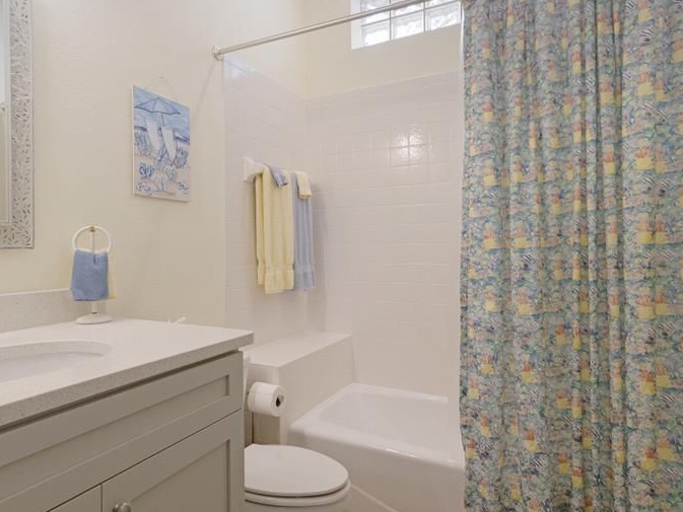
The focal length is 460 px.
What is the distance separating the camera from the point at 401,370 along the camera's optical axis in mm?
2703

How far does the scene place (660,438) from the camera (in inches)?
62.6

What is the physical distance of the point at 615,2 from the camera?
164cm

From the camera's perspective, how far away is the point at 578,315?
66.6 inches

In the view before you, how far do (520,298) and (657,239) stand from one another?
444 mm

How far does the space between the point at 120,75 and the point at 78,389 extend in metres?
1.26

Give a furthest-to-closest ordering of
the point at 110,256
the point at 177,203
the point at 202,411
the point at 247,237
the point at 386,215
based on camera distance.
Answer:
1. the point at 386,215
2. the point at 247,237
3. the point at 177,203
4. the point at 110,256
5. the point at 202,411

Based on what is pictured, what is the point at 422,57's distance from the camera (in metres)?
2.65

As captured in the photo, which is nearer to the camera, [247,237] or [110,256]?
[110,256]

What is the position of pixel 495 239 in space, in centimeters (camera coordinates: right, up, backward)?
(55, 6, -175)

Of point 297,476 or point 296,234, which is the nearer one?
point 297,476

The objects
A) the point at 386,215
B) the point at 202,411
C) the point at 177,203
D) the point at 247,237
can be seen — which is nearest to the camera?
the point at 202,411

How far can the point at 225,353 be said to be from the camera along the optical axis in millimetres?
1131

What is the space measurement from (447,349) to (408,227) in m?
0.70

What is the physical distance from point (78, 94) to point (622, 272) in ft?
6.14

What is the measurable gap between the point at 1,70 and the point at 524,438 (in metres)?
2.02

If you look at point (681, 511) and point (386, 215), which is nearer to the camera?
point (681, 511)

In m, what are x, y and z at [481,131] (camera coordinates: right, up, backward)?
(0.51, 0.47, -1.78)

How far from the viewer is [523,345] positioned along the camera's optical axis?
67.3 inches

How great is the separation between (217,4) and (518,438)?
7.32 ft

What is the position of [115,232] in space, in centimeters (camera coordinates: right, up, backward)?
(-79, 8, -153)

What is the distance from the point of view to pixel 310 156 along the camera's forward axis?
9.62ft

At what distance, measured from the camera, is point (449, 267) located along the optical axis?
2587mm
